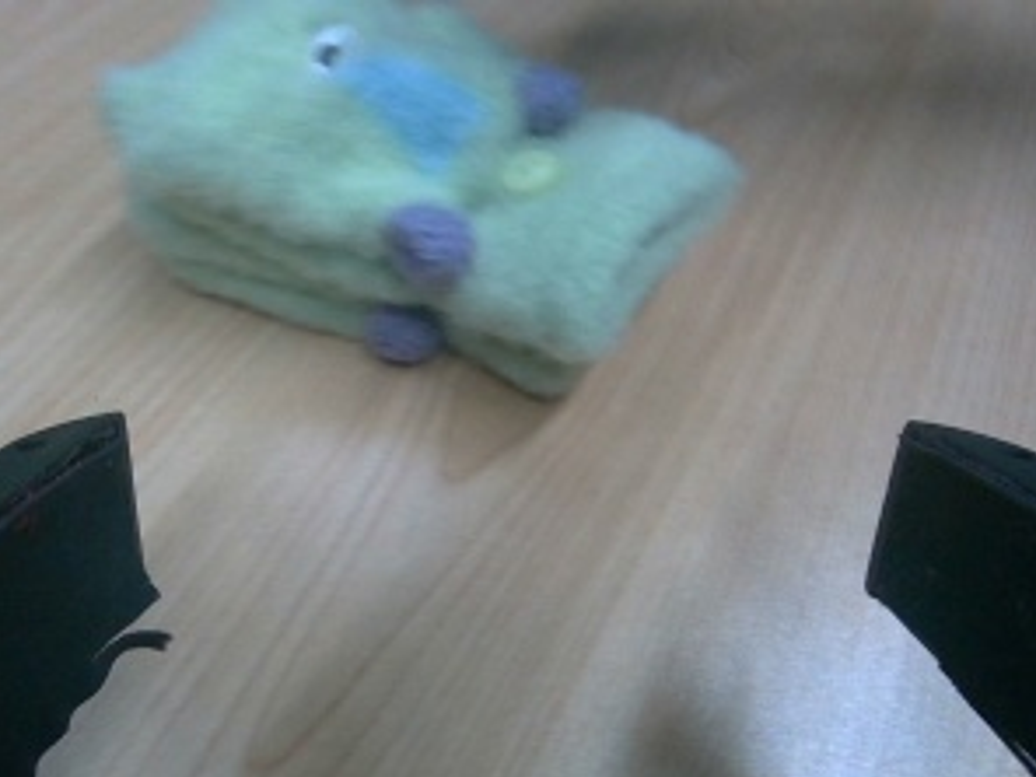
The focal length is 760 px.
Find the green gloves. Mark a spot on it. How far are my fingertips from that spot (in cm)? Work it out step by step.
Where the fingertips would meet: pixel (498, 471), depth ~ 11.4 cm
Green gloves: pixel (428, 180), depth ~ 14.1 cm
Ahead = object depth - fingertip depth = 14.1 - 11.4 = 2.7 cm
Right of the fingertips ~ -1.1 cm
Down from the fingertips ~ -5.2 cm
Total distance = sqrt(ahead**2 + right**2 + down**2) = sqrt(2.7**2 + (-1.1)**2 + (-5.2)**2) = 6.0 cm
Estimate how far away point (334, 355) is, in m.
0.162
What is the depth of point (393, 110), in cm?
13.9
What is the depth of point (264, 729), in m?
0.117
